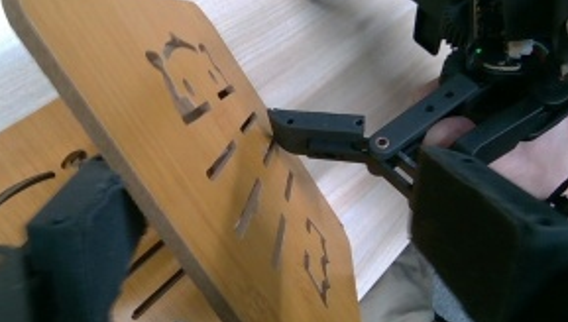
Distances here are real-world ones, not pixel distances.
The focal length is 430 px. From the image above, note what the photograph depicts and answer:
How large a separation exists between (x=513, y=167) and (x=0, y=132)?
8.49 inches

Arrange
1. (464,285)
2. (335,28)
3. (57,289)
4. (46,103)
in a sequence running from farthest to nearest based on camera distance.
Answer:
(335,28), (46,103), (464,285), (57,289)

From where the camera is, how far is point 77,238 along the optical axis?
0.06 metres

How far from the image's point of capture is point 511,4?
6.32 inches

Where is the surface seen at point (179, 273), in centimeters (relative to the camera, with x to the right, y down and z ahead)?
(-4.3, 4.6, 17.1)

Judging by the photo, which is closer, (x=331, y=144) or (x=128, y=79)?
(x=128, y=79)

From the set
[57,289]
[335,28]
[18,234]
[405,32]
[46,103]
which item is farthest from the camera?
[405,32]

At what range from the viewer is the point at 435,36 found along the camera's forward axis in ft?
0.73

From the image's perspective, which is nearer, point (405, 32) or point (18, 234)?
point (18, 234)

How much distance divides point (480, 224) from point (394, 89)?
0.639 feet

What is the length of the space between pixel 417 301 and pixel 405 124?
165mm

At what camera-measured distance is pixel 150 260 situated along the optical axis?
166mm

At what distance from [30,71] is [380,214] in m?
0.19

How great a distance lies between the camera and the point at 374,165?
167 millimetres

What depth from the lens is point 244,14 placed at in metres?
0.22

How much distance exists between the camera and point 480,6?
0.18m

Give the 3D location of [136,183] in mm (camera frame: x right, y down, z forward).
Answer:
(-25, 4, 71)

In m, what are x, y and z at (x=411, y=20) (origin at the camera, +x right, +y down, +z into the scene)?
(0.080, -0.089, 0.277)

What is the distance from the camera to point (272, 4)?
227mm

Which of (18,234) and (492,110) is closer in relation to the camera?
(18,234)

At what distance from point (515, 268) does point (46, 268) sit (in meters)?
0.07

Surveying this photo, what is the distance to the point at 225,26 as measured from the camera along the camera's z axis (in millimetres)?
210

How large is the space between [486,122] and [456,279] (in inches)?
3.85
